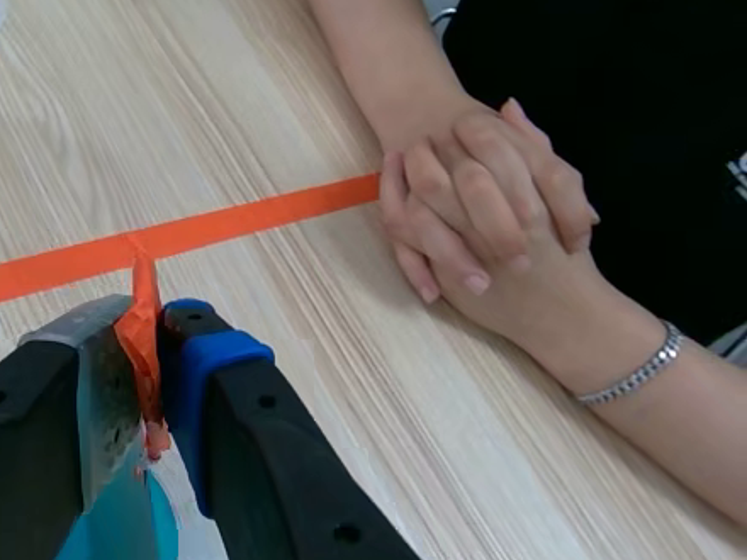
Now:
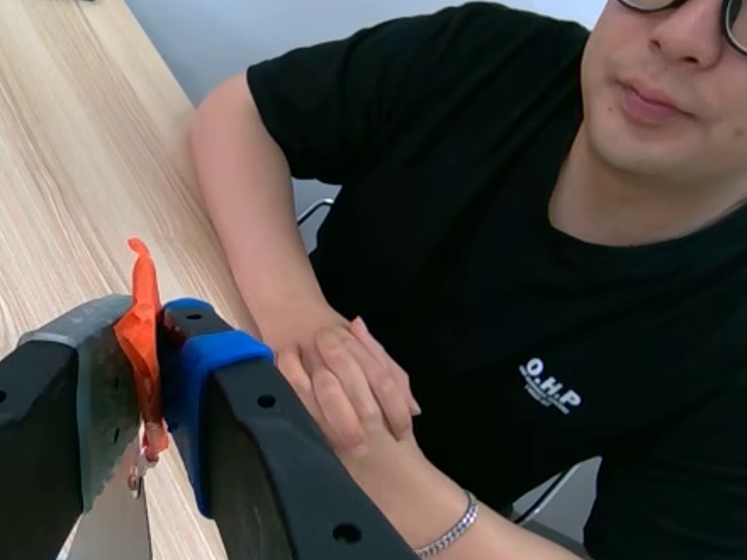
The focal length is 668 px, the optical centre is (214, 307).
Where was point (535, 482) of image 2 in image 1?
[737, 321]
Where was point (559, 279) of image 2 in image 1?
out of view
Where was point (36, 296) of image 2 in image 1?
[99, 97]
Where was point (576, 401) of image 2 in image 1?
out of view
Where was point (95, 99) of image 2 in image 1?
out of view
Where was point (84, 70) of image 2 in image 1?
out of view
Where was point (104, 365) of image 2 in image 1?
on the gripper
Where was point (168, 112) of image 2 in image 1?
out of view
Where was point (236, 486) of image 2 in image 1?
on the gripper
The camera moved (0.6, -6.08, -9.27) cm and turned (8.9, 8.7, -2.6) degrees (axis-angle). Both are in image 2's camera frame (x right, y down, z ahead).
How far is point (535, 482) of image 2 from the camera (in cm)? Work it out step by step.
Same point in image 1: (737, 321)
Lens distortion: too large to triangulate
Estimated depth ~ 63.1 cm
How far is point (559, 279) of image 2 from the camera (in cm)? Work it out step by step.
Same point in image 1: out of view, so can't triangulate
Estimated depth ~ 53.4 cm
